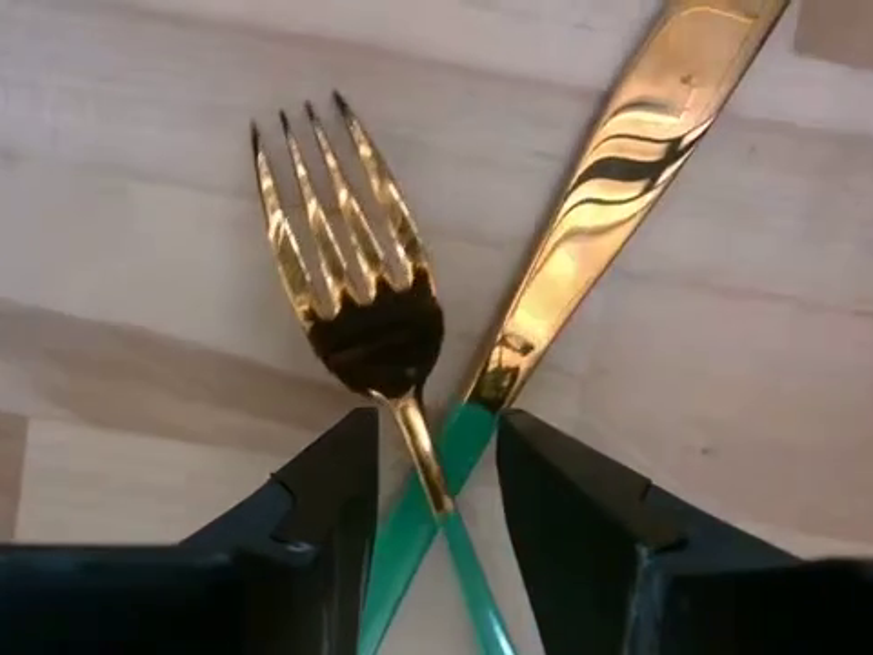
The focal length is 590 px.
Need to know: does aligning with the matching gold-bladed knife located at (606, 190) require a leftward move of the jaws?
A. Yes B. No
B
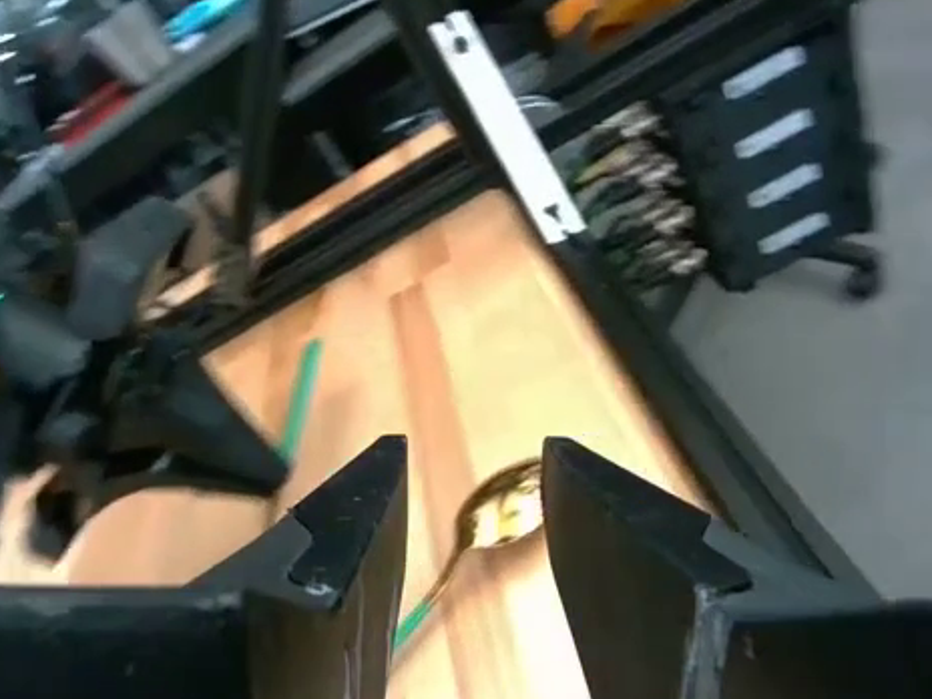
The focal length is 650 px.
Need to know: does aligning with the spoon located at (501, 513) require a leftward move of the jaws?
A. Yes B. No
B
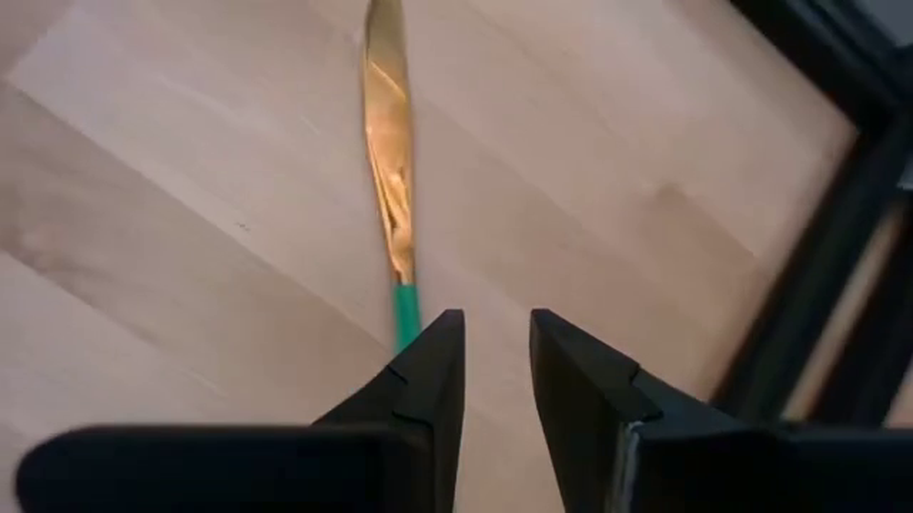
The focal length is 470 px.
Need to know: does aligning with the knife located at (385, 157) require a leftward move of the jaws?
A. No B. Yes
B
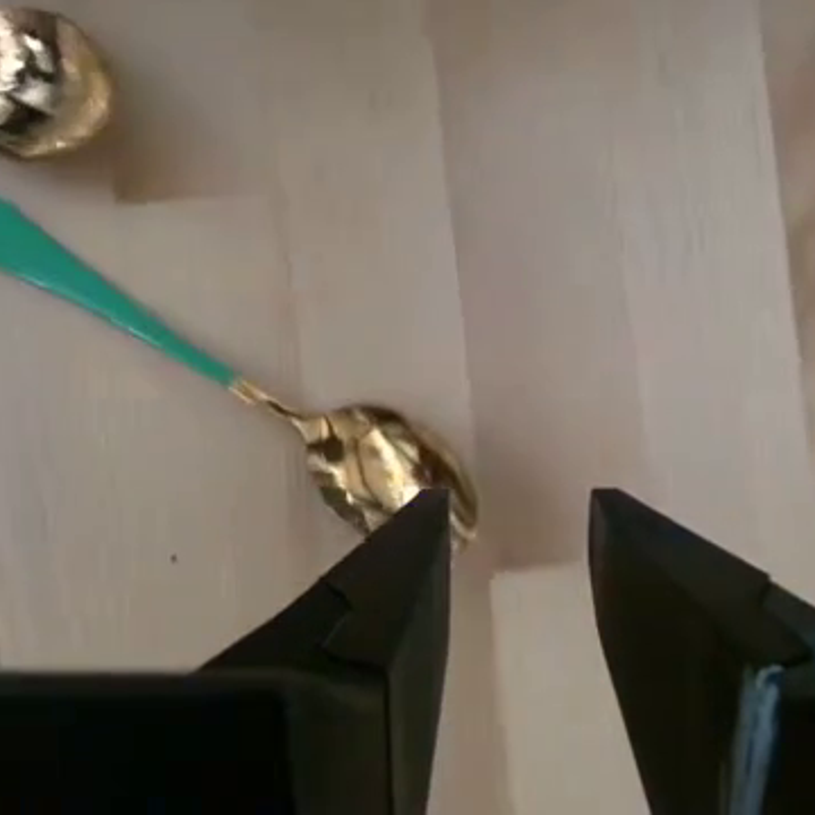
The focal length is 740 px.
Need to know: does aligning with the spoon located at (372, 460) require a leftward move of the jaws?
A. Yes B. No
A
